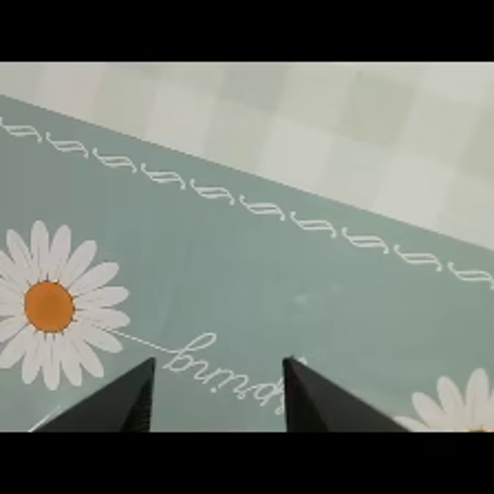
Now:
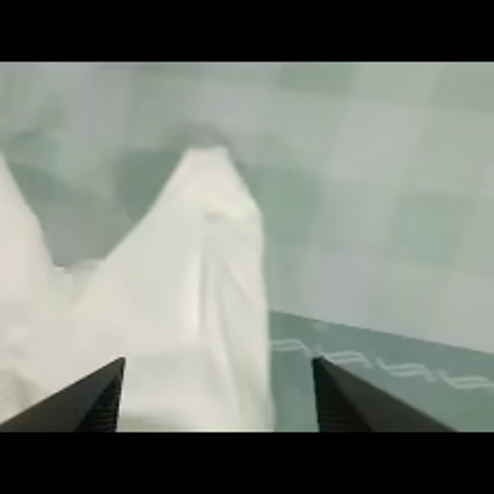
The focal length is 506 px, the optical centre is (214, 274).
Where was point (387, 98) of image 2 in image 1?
out of view
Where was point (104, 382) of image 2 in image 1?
on the gripper
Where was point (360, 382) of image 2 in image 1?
on the gripper
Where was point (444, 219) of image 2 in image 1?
out of view
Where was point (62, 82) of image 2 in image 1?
out of view
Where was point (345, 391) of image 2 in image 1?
on the gripper
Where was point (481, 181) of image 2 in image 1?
out of view
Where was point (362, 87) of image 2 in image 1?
out of view
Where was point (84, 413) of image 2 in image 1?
on the gripper
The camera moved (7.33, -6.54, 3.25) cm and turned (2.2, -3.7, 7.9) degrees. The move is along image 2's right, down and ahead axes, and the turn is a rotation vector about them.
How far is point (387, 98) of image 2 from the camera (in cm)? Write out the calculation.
In image 1: out of view, so can't triangulate
Estimated depth ≈ 25.6 cm
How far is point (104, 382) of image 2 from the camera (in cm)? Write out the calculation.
In image 1: it moves with the camera, so can't triangulate
Estimated depth ≈ 16.8 cm
